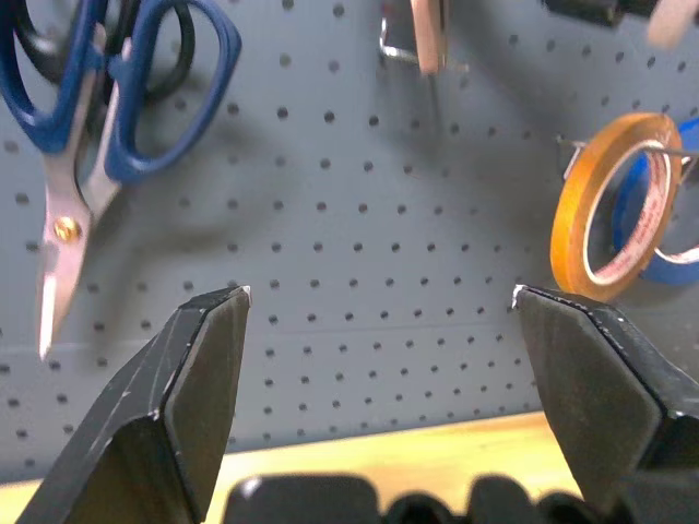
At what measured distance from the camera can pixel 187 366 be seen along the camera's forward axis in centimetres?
7.0

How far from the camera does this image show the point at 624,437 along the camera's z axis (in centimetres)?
6.8

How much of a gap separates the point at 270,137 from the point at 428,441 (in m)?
0.250

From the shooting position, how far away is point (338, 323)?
0.910 feet

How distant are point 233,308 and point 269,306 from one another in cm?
16.5

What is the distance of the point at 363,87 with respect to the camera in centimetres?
21.7

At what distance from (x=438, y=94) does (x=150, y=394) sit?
0.699 feet

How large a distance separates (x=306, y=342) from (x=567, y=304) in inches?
8.15

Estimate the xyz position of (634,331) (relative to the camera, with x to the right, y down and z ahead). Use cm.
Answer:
(5.1, 1.2, 7.6)

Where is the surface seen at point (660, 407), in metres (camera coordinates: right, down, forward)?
(0.046, 0.021, 0.062)

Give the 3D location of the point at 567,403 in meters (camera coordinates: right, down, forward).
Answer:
(0.044, 0.027, 0.084)

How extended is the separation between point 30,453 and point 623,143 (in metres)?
0.378

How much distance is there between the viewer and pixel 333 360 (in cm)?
29.0

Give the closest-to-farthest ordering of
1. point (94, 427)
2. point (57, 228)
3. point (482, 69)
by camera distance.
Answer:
point (94, 427)
point (57, 228)
point (482, 69)

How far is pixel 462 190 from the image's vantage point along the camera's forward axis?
257 mm

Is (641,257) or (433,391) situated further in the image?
(433,391)

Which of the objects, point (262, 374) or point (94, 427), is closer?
point (94, 427)

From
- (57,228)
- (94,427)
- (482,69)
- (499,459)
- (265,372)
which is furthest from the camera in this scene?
(499,459)

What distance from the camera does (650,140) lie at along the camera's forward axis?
0.214 meters

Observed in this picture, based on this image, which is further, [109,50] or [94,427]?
[109,50]

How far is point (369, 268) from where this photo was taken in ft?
0.869

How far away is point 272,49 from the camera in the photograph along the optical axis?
0.655 feet

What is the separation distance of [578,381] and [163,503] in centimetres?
7.5
